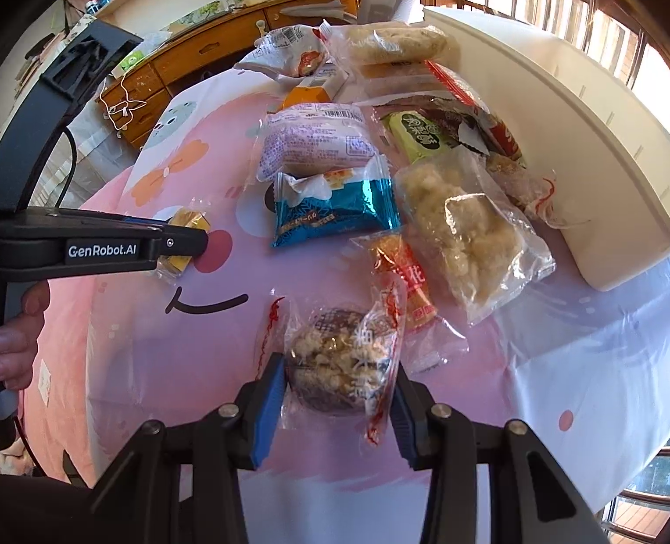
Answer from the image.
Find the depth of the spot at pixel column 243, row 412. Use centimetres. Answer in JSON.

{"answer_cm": 7.4}

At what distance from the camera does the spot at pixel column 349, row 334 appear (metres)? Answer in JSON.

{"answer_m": 0.099}

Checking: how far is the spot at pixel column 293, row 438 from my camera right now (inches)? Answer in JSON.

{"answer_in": 4.7}

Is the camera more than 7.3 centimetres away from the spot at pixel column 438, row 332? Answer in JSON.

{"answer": true}

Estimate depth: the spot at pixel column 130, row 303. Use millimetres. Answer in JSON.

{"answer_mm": 174}

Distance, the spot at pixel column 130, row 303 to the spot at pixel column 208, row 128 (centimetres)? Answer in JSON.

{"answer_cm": 21.2}

